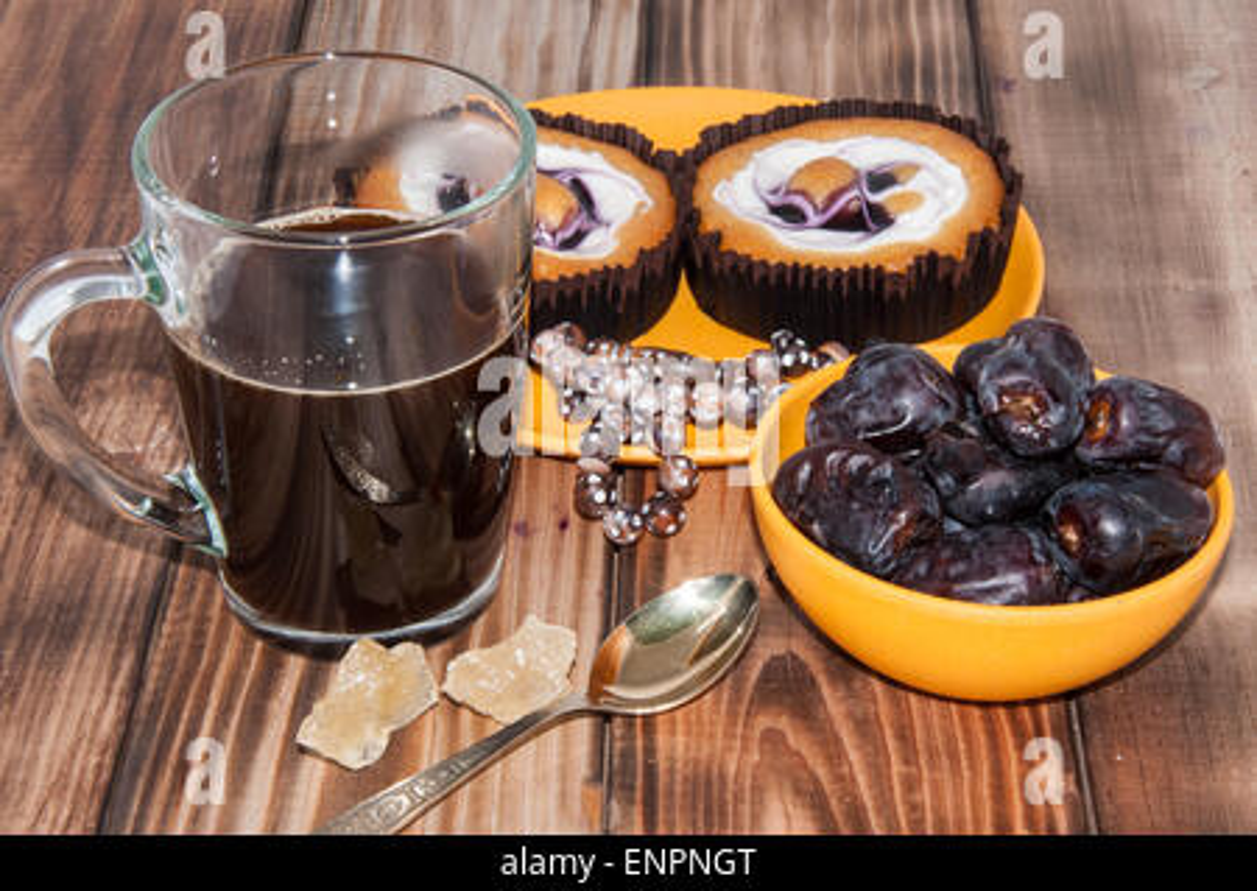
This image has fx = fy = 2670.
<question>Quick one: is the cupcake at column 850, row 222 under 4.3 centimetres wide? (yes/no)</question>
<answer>No.</answer>
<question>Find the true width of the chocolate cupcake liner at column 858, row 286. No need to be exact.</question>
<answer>Best guess: 9 centimetres.</answer>
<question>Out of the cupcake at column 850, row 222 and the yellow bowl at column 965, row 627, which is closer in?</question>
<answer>That would be the yellow bowl.</answer>
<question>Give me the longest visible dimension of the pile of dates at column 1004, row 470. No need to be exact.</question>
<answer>around 9 centimetres</answer>
